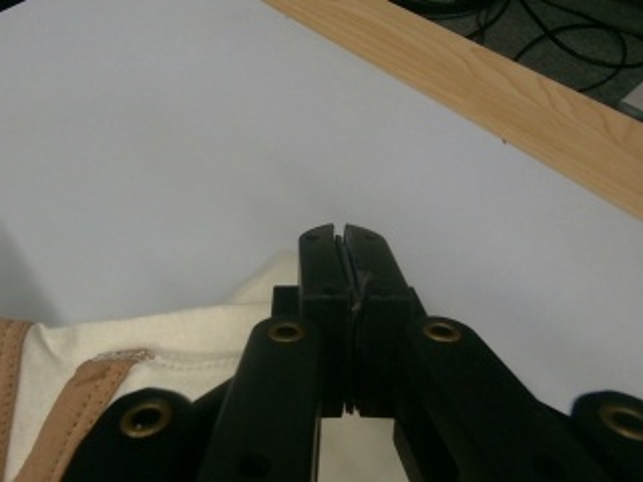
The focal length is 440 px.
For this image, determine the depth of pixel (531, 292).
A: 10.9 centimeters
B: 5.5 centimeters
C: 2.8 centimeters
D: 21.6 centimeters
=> D
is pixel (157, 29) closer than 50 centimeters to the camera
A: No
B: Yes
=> B
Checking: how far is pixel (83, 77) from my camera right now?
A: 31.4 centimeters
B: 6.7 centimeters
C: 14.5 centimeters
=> A
